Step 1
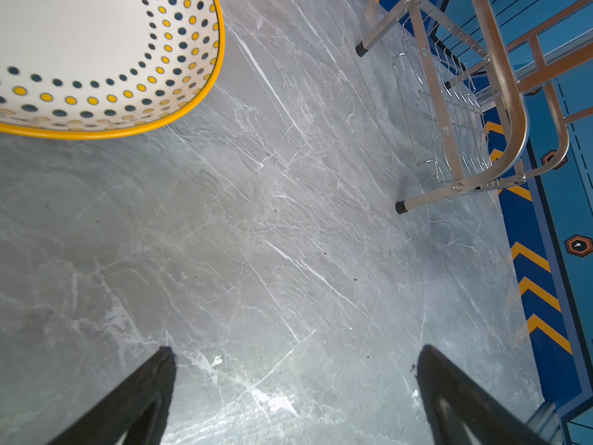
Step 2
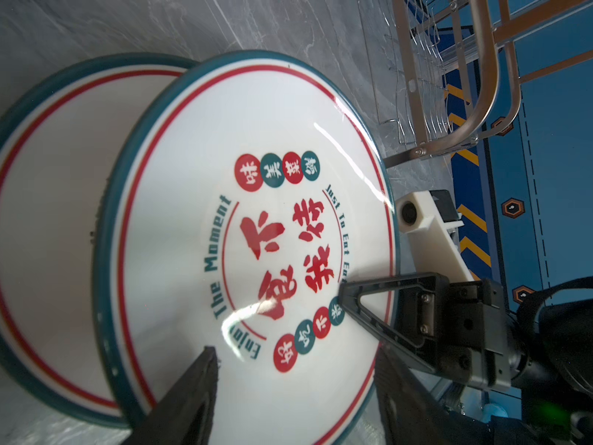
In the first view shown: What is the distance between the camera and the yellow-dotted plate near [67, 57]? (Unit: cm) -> 15.6 centimetres
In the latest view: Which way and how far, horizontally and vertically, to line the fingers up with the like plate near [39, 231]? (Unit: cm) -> left: 11.1 centimetres; up: 3.5 centimetres
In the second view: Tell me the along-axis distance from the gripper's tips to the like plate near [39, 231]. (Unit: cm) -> 3.0 centimetres
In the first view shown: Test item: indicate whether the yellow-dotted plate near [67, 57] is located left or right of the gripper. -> left
